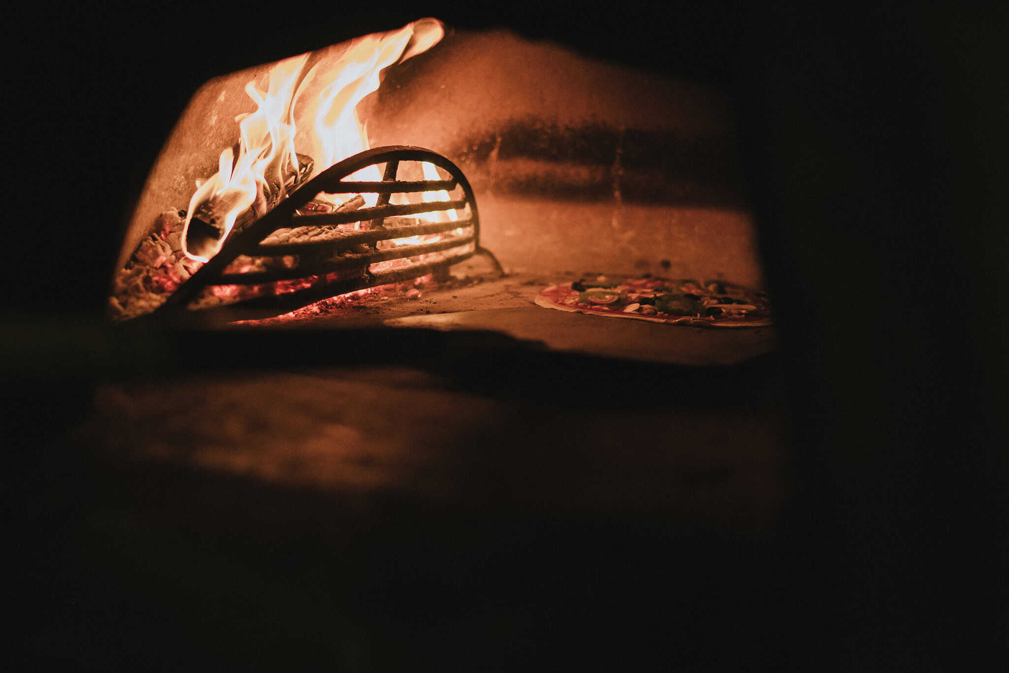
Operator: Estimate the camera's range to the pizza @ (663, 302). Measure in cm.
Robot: 75.5 centimetres
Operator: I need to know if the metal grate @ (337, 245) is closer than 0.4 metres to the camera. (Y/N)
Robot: N
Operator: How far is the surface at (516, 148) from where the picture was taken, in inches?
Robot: 43.1 inches
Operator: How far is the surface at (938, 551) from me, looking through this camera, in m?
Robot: 0.380 metres
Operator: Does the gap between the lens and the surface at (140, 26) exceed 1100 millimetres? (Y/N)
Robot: N
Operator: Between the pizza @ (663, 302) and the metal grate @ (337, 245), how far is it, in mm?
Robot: 398 millimetres
